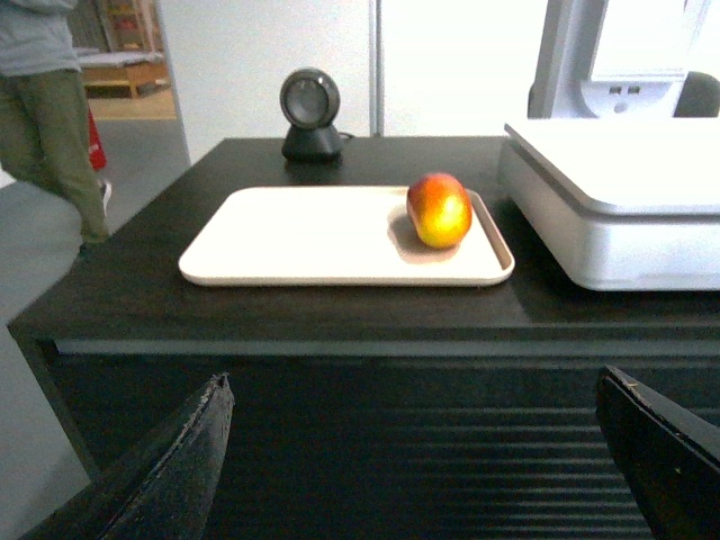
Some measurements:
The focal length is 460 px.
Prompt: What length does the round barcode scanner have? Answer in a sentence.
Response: My estimate is 0.137 meters.

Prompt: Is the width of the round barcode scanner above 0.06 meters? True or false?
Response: True.

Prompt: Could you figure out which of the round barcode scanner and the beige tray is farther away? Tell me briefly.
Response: The round barcode scanner, I'd say.

